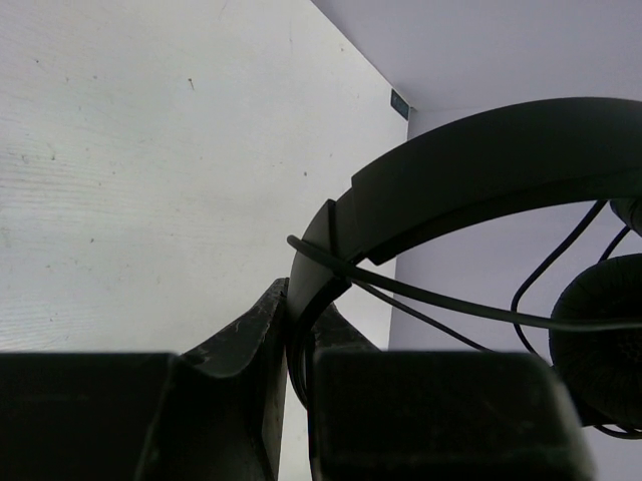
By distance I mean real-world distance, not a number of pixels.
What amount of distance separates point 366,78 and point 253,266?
0.40 meters

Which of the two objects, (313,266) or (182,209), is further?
(182,209)

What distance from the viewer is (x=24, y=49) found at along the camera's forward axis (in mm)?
245

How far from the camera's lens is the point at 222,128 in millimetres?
393

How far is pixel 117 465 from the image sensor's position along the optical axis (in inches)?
1.16

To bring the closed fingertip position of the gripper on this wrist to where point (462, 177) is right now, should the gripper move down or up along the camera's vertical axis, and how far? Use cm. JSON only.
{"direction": "up", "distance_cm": 2.9}

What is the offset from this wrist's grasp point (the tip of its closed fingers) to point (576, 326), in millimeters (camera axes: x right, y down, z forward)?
(110, 16, 6)

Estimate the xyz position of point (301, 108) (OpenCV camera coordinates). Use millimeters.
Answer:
(-15, -174, 505)

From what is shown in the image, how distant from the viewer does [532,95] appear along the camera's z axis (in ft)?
2.44

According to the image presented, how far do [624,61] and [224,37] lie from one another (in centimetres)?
59.6

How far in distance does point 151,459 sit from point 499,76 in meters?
0.79

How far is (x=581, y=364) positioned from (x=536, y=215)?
723 millimetres

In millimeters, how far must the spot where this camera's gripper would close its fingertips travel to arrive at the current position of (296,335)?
51

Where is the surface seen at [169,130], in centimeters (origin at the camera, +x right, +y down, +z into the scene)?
(-12.6, -9.9, 34.1)

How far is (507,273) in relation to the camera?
32.10 inches

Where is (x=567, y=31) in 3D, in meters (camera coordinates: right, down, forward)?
(0.341, -0.286, 0.523)

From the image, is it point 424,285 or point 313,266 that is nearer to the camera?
point 313,266

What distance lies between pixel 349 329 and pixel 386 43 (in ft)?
2.02

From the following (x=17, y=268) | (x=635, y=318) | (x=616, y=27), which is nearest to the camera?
(x=635, y=318)

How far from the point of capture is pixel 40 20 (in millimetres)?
251

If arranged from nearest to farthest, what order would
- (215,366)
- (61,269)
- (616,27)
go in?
1. (215,366)
2. (61,269)
3. (616,27)

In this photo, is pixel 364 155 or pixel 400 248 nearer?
pixel 400 248

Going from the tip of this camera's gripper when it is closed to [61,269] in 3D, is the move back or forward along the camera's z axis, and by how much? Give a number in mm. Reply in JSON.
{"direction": "forward", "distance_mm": 127}

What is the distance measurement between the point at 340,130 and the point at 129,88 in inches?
13.73

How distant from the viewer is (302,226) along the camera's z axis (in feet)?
1.75

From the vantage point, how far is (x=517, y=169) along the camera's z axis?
6.8cm

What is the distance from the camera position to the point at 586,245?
0.75m
